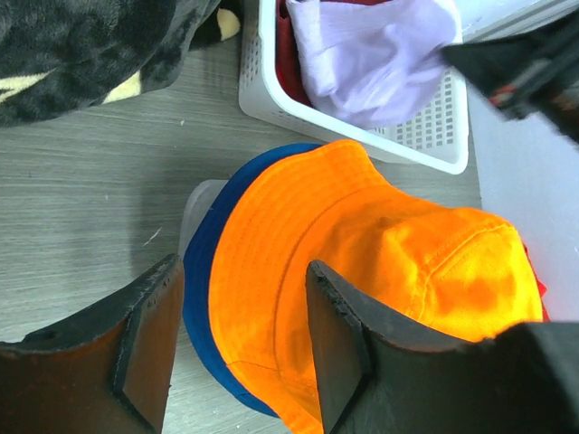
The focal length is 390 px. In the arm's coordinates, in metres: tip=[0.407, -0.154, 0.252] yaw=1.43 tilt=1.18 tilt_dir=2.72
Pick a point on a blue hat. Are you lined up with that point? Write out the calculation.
Blue hat: at (202, 271)
Where the gripper would land if lowered straight down: (92, 288)
Error right in the image ≈ 0.046 m
Error up in the image ≈ 0.009 m
Image right, in the arm's axes = (cos(yaw), sin(yaw)) = (cos(1.43), sin(1.43)) = (0.140, 0.990)
Image up, in the arm's axes = (-sin(yaw), cos(yaw)) = (-0.990, 0.140)
Move = error right × image right + error up × image up = 0.046 × (0.140, 0.990) + 0.009 × (-0.990, 0.140) = (-0.002, 0.047) m
Target = tip + move = (0.407, -0.154) + (-0.002, 0.047) = (0.405, -0.107) m
Distance to move = √((-0.002)² + 0.047²) = 0.047 m
Lined up (within 0.02 m)? 0.047 ≥ 0.02, so no
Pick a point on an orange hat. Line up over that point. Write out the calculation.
Orange hat: at (381, 235)
Where the gripper would land if lowered straight down: (92, 288)
Error right in the image ≈ 0.100 m
Error up in the image ≈ 0.024 m
Image right, in the arm's axes = (cos(yaw), sin(yaw)) = (cos(1.43), sin(1.43)) = (0.140, 0.990)
Image up, in the arm's axes = (-sin(yaw), cos(yaw)) = (-0.990, 0.140)
Move = error right × image right + error up × image up = 0.100 × (0.140, 0.990) + 0.024 × (-0.990, 0.140) = (-0.010, 0.102) m
Target = tip + move = (0.407, -0.154) + (-0.010, 0.102) = (0.397, -0.052) m
Distance to move = √((-0.010)² + 0.102²) = 0.102 m
Lined up before the move (within 0.02 m)? 0.102 ≥ 0.02, so no
